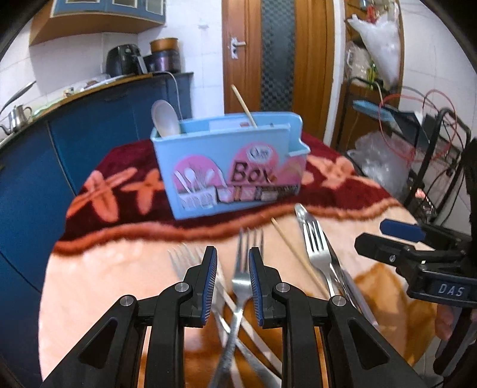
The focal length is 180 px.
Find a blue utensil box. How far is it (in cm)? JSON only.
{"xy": [230, 167], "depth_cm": 19.7}
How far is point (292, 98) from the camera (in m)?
1.222
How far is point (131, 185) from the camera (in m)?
0.279
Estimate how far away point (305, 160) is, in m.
0.230
